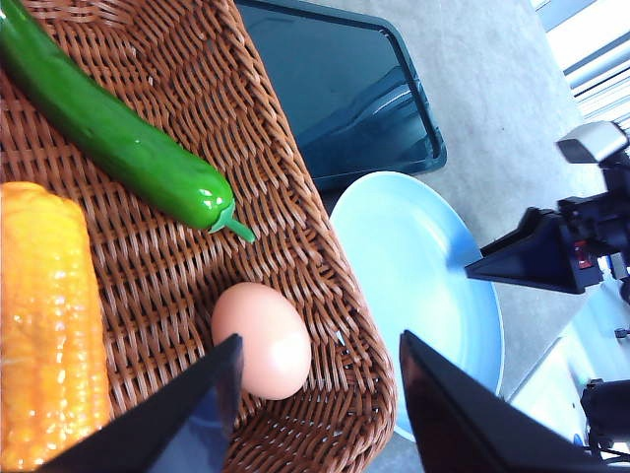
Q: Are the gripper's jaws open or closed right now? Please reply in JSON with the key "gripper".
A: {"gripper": "open"}
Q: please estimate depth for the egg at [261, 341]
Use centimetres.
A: 20.8 cm.
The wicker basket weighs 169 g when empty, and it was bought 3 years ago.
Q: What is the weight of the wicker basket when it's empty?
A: The empty wicker basket weighs 169 g.
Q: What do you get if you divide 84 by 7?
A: Dividing 84 by 7 gives 12.
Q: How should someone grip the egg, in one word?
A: Gently
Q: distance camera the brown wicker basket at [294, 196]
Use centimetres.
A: 23.8 cm.
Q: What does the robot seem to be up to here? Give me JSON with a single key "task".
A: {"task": "reaching into a wicker basket, apparently to pick up an egg"}
